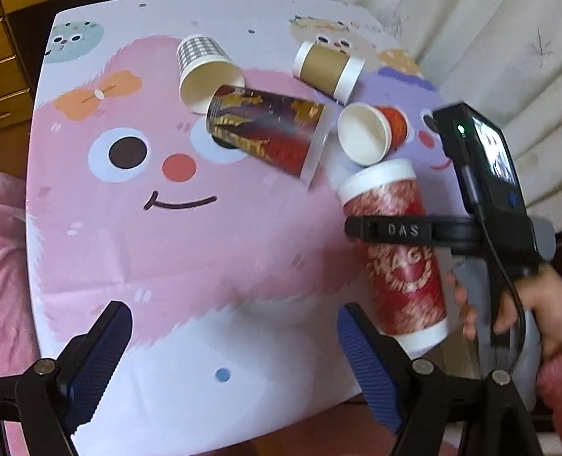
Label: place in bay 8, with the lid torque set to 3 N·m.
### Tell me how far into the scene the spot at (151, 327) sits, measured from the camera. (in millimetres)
Around 264 mm

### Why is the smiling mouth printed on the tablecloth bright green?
The printed mouth isn't green; it is a thin dark line.

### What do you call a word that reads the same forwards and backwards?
A word that reads the same both ways is called a palindrome.

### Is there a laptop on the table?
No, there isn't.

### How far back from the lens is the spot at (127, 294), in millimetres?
Around 268 mm

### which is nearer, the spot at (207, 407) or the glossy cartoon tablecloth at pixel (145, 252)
The spot at (207, 407)

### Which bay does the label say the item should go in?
It should go in bay 8.

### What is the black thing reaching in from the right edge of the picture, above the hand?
A black handheld gripper or device

